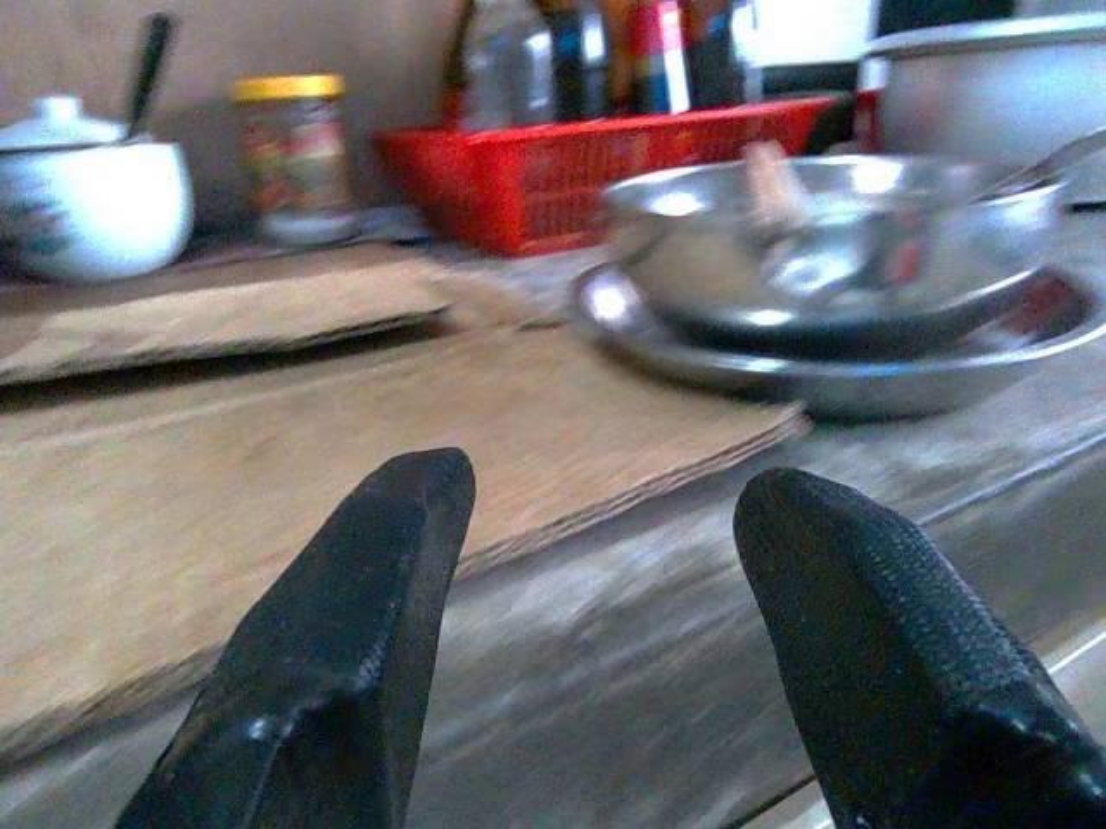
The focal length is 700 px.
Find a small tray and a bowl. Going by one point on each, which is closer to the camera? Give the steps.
Small tray: pixel (1061, 315), depth ≈ 23.0 cm
Bowl: pixel (901, 266), depth ≈ 18.2 cm
Depths: 18.2 < 23.0
Answer: bowl
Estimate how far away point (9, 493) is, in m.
0.194
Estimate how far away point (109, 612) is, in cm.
14.2
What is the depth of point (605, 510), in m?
0.163
